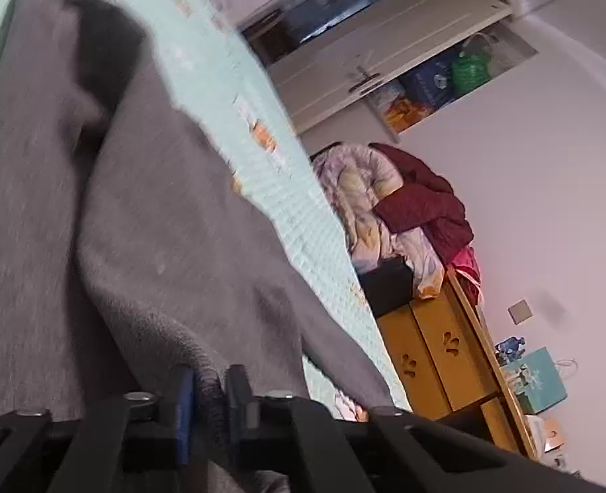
For this image, determine the depth of pixel <462, 20>.
Answer:
The camera is 2.59 m from pixel <462, 20>.
Order pixel <468, 13> and pixel <305, 256> by distance to the camera: which is closest?
Answer:
Going with pixel <305, 256>.
Give an estimate of the distance between pixel <305, 256> and pixel <462, 20>.
Answer:
2.50 m
Which one is deeper in the image, pixel <583, 189> or pixel <331, 110>?
Answer:
Pixel <331, 110>, I'd say.
Relative to the camera, is pixel <505, 135> nearer than pixel <155, 450>?
Answer:
No
